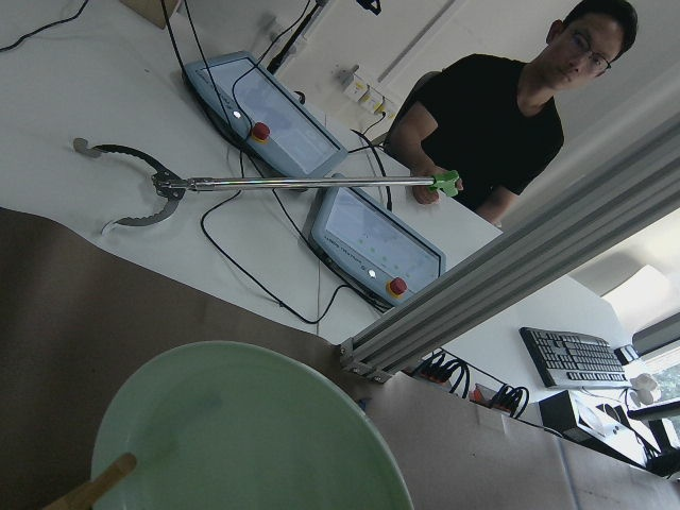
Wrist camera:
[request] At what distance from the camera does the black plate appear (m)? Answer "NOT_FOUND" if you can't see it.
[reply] NOT_FOUND
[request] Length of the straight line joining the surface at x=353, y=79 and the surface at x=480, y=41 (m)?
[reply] 0.61 m
